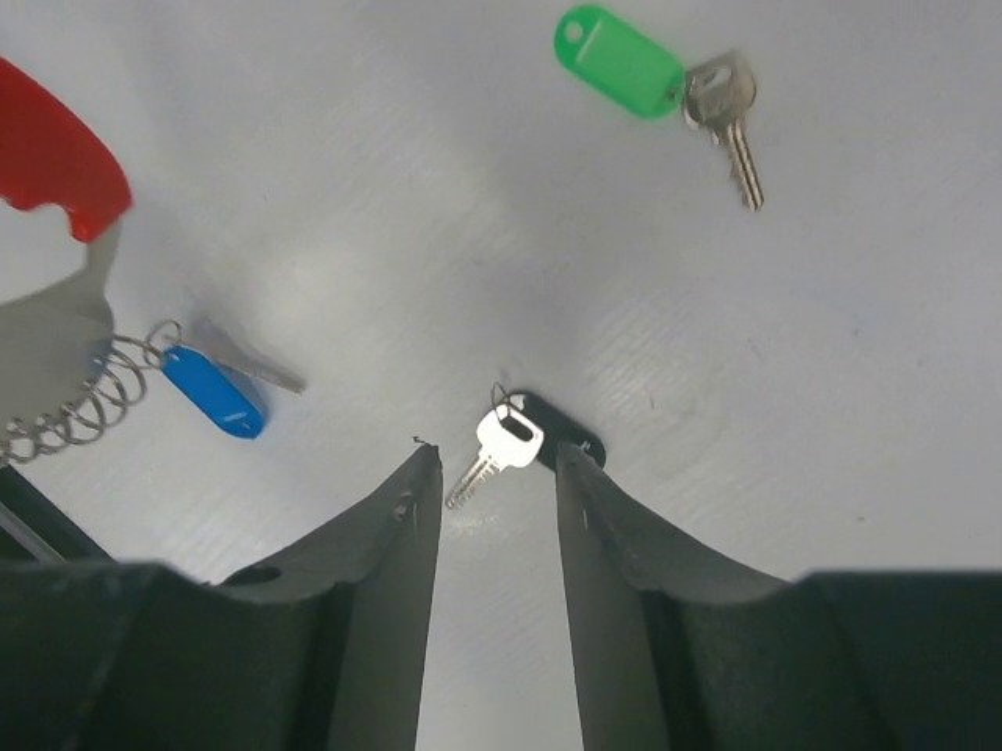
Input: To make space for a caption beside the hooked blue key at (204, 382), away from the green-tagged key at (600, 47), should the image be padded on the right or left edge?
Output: left
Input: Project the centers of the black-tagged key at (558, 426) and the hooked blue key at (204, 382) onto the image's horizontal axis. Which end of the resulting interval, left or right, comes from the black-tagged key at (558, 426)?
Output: right
